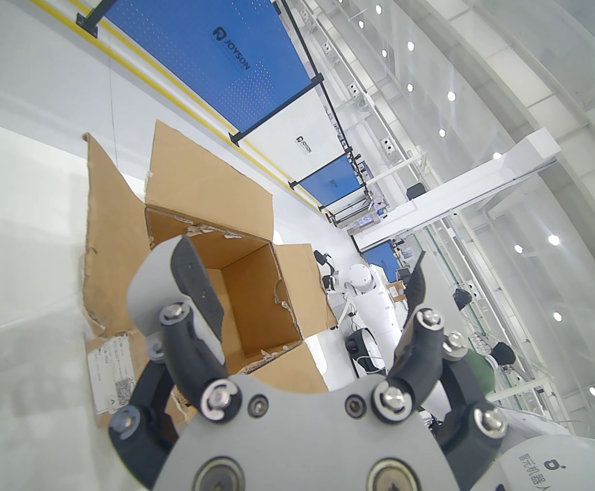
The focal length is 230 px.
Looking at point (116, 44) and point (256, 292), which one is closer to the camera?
point (256, 292)

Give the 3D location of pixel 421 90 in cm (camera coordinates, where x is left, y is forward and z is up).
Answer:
(-375.1, 664.0, 474.1)

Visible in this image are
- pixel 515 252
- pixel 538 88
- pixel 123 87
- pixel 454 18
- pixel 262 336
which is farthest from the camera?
pixel 515 252

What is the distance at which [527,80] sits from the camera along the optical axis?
4.481 meters

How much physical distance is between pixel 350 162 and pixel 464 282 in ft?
19.205

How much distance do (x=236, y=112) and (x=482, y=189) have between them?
5.815 m

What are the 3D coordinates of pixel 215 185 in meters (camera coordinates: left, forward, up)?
(0.141, 0.404, 0.104)

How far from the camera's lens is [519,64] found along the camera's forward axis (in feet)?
14.975

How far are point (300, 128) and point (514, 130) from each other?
5818 millimetres

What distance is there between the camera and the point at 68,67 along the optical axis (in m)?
1.133

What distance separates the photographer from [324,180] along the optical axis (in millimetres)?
3917

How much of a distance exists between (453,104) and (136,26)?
24.599 feet

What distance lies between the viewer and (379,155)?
6664mm

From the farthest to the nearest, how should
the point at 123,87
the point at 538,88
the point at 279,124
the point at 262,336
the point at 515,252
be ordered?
the point at 515,252, the point at 538,88, the point at 279,124, the point at 123,87, the point at 262,336

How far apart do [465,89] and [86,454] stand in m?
8.266

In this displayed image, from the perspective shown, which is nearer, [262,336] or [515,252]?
[262,336]

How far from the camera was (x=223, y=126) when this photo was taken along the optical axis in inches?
96.05

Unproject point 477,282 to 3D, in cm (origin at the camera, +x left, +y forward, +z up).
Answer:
(-539.5, 660.4, -112.7)

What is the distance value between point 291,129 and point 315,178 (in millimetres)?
1181

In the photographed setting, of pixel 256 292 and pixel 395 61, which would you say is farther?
pixel 395 61

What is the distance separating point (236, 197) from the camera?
0.452 m

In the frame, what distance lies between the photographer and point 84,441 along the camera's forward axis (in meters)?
0.260

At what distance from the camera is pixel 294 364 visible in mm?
409
